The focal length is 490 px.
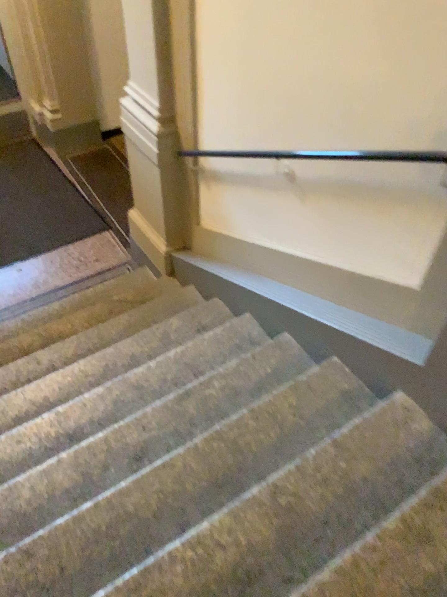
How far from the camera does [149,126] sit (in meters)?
3.13

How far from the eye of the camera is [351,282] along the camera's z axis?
7.11ft

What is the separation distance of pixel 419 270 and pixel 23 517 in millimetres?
1738

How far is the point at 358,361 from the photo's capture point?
6.86 ft

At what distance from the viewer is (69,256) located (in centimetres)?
424

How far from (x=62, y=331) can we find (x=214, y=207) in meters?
1.30

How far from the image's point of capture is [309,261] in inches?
93.3

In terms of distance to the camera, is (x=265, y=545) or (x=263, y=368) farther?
(x=263, y=368)

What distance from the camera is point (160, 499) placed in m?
1.77

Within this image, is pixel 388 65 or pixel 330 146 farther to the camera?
pixel 330 146

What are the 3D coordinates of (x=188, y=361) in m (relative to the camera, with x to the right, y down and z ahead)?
(-0.18, 0.36, 2.58)

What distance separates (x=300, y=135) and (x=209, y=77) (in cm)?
74

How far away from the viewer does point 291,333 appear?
2.48 meters

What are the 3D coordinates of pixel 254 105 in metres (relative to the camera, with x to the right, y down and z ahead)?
(0.15, -0.87, 2.29)

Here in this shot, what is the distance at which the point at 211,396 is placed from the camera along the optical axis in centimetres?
225

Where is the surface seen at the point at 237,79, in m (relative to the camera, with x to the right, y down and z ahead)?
(0.07, -1.00, 2.32)

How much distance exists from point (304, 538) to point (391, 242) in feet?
3.59

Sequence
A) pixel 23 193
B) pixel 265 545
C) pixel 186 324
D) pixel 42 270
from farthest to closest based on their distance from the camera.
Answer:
pixel 23 193, pixel 42 270, pixel 186 324, pixel 265 545

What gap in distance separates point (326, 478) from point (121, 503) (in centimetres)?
75

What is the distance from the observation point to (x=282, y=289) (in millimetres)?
2562

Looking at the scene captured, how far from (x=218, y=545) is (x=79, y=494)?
64cm

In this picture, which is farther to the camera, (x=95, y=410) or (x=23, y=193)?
(x=23, y=193)

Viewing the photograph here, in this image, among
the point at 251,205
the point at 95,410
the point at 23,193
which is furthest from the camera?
the point at 23,193
